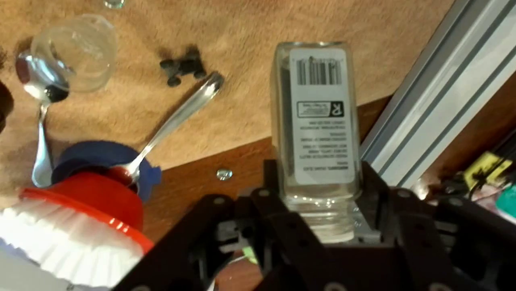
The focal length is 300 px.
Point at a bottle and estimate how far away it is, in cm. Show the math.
Pixel: (312, 90)
Endpoints: (273, 145), (357, 139)
Size in pixels = √((357 - 273)² + (145 - 139)²) = 84 px
Actual size ≈ 4.4 cm
Depth = focal length · actual size / size in pixels = 300 · 4.4 / 84 = 15.7 cm
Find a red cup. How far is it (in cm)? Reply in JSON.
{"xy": [86, 192], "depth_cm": 29.3}
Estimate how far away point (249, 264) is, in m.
0.59
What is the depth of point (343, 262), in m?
0.09
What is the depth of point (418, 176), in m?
0.41
